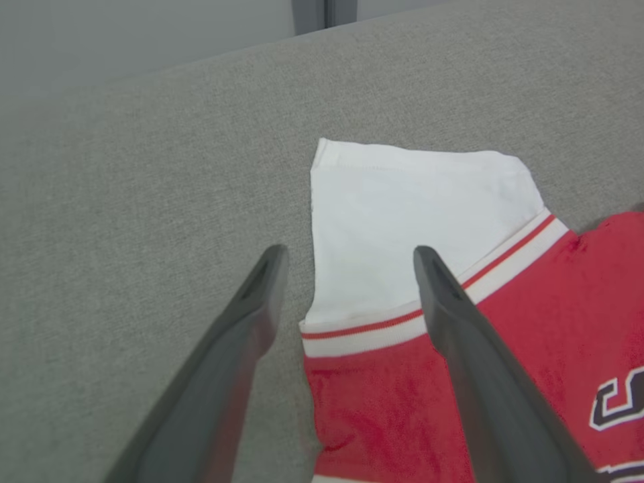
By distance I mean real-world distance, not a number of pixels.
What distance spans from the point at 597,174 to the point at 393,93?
15.4 cm

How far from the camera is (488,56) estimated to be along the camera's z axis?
249 millimetres

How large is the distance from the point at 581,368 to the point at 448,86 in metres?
0.208

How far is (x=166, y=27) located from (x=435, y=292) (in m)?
0.611

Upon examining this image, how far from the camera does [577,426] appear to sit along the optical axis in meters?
0.154

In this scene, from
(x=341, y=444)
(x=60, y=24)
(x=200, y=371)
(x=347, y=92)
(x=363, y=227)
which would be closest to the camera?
(x=200, y=371)

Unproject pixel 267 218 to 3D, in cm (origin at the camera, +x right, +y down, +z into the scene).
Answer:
(-3.4, -1.4, 21.0)

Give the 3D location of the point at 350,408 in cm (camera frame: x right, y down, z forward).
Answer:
(1.4, 8.3, 16.4)

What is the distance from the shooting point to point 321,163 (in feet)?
0.719

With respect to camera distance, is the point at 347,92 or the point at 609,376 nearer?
the point at 609,376

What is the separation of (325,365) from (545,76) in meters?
0.269

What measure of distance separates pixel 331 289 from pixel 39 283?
0.174 meters

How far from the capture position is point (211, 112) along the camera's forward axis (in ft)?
0.818

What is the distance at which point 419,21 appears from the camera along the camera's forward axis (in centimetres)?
27.6

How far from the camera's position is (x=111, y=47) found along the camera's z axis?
1.703 feet

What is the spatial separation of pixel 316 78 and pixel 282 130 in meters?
0.057

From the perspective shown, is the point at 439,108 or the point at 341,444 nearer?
the point at 341,444

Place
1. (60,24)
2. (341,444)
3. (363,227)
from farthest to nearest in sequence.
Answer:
(60,24)
(363,227)
(341,444)

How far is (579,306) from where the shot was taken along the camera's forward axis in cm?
16.9

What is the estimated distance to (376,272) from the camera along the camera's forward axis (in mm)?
188

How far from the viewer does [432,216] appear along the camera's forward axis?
7.78 inches

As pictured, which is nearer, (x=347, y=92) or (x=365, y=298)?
(x=365, y=298)

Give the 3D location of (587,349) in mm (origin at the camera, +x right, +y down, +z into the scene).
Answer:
(144, 59, 163)
